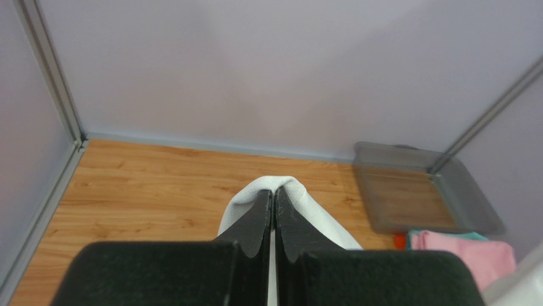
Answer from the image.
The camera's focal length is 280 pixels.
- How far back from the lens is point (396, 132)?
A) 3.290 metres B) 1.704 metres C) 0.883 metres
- C
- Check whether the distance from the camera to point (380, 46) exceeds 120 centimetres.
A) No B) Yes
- A
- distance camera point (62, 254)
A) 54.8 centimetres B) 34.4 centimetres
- A
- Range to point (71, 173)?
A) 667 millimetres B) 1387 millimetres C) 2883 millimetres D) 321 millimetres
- A
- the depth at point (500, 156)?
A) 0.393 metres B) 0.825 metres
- B
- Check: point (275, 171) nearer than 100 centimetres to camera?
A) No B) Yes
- B
